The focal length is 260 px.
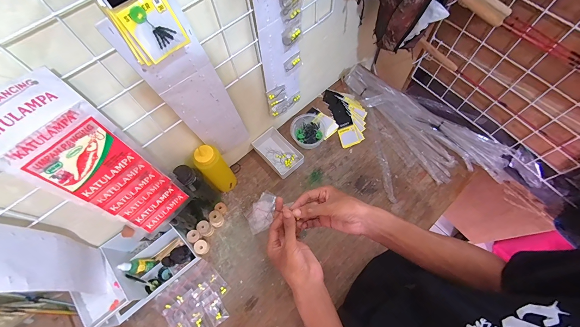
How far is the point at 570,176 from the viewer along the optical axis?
2.096 feet

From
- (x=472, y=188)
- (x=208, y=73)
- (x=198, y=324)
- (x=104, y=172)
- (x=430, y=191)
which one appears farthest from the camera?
(x=472, y=188)

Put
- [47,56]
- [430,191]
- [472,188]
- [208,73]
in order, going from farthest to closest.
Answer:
[472,188], [430,191], [208,73], [47,56]

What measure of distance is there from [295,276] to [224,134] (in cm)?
35.7

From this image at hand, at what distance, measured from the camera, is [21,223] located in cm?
41.1

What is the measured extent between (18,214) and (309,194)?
1.485 ft

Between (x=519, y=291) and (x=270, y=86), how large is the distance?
0.549 m

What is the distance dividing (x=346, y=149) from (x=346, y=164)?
0.151 feet

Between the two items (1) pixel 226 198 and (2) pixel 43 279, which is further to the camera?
(1) pixel 226 198

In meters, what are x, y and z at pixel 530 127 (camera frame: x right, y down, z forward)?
(0.605, -0.091, 0.654)

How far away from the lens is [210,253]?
2.216ft

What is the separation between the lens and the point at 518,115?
0.659 meters

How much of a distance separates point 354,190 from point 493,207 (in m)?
0.577

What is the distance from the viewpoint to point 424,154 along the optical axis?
0.736 m

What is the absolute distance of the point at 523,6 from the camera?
0.521 meters

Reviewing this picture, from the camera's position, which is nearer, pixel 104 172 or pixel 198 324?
pixel 104 172

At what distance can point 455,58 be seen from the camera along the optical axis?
70.5cm

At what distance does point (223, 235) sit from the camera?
0.691 meters

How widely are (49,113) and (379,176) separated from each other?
677 mm

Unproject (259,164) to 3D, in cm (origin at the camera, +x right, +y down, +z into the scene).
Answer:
(-8.8, 0.3, 76.5)

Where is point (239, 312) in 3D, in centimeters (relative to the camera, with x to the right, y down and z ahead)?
(-11.6, 34.6, 61.8)

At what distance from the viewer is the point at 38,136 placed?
12.95 inches
